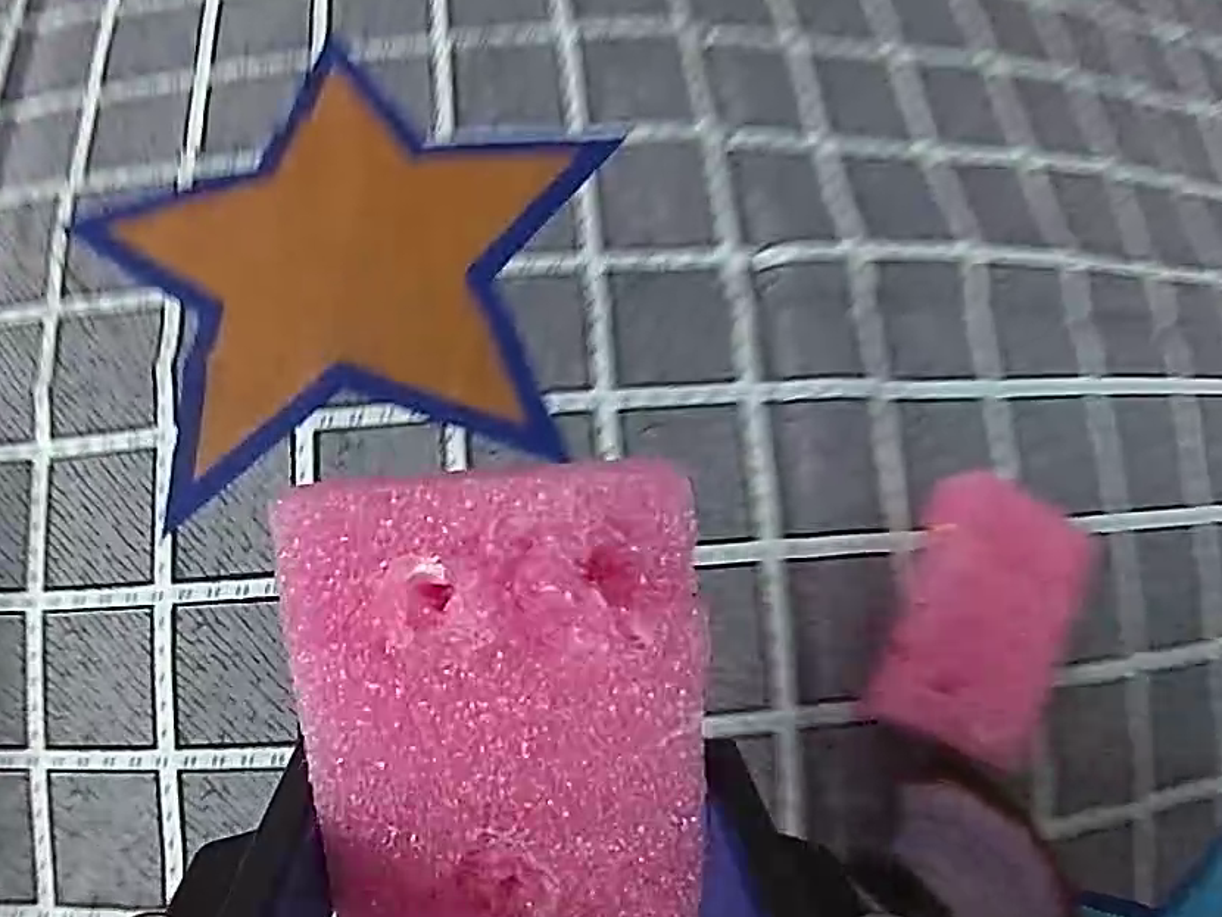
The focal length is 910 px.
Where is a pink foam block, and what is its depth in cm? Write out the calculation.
Location: (499, 639)
Edges: (307, 759), (700, 719)
Span in the image = sqrt((700 - 307)^2 + (759 - 719)^2) = 395 px
Actual span ≈ 4.4 cm
Depth = focal length * actual span / span in the image = 910 * 4.4 / 395 = 10.1 cm
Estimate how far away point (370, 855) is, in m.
0.098
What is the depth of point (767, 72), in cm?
24.2
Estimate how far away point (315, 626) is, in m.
0.094
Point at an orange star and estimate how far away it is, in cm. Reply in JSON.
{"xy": [334, 267], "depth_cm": 22.7}
